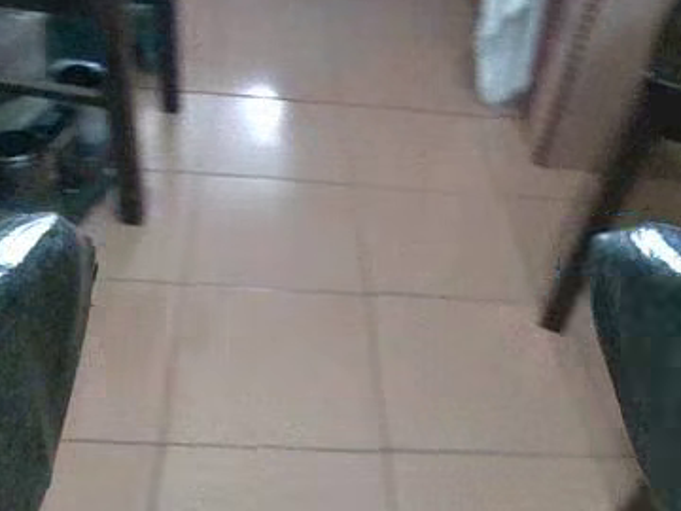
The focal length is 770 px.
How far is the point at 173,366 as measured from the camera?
1.03 meters

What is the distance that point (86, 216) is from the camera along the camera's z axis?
48.08 inches

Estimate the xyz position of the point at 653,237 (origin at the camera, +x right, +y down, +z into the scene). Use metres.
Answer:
(0.037, -0.002, 0.091)

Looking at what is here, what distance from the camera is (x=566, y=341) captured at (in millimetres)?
1143

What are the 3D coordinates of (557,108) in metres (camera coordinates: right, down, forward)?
(0.401, -0.272, 1.422)

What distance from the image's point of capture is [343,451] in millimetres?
964

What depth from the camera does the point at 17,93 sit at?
107.6cm

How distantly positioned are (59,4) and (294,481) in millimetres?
670

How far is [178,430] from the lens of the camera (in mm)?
959

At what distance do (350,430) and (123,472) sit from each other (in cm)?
28.3

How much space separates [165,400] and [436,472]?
0.35 m

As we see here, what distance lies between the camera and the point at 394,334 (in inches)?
43.88

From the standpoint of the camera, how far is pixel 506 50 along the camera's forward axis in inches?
60.82

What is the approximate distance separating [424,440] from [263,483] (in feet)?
0.70

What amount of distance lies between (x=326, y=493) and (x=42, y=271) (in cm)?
88.7

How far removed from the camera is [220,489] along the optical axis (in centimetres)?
91.1

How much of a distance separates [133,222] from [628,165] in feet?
2.43

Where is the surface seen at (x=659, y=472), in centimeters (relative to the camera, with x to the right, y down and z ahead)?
(3.6, 2.4, 8.8)
